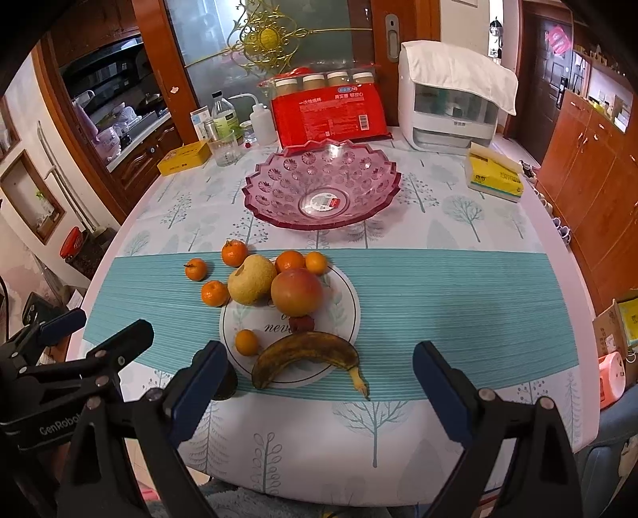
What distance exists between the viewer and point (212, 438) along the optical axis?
246 millimetres

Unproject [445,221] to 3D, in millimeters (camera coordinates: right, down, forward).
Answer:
(231, -97, 400)

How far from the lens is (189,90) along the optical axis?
0.561 meters

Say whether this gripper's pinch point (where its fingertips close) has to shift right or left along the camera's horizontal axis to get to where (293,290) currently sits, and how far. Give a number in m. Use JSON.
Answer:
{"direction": "left", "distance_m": 0.033}

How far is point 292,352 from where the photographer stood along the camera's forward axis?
0.884 feet

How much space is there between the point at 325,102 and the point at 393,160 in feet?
0.735

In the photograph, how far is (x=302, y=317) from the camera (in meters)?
0.304

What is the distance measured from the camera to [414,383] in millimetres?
265

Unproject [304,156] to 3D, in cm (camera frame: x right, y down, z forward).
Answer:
(-3.4, -25.5, 48.3)

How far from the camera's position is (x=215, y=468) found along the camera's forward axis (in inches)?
8.71

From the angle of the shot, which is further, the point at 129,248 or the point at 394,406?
the point at 129,248

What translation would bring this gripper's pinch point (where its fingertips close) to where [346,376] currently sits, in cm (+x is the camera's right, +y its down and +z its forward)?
(3.2, 9.1, 15.3)

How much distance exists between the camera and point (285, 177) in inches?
18.63

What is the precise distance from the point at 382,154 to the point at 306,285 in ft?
1.021

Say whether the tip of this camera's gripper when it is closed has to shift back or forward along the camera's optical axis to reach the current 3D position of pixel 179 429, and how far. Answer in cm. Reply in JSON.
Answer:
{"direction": "back", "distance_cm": 6.7}

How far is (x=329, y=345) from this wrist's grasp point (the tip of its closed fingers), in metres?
0.151

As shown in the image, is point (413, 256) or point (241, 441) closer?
point (241, 441)

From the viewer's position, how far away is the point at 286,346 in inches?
10.70

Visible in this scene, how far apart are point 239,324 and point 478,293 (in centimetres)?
36.3

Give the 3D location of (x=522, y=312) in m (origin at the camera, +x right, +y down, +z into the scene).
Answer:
(0.321, 0.062, 0.284)

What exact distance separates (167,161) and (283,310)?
701 mm

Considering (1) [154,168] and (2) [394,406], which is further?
(1) [154,168]

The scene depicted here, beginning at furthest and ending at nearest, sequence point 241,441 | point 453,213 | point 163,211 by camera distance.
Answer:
point 163,211
point 453,213
point 241,441

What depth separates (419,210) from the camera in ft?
1.381

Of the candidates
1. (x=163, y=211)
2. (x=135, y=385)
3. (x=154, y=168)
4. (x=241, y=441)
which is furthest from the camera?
(x=154, y=168)

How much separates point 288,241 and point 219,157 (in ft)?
1.286

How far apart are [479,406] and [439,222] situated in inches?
15.75
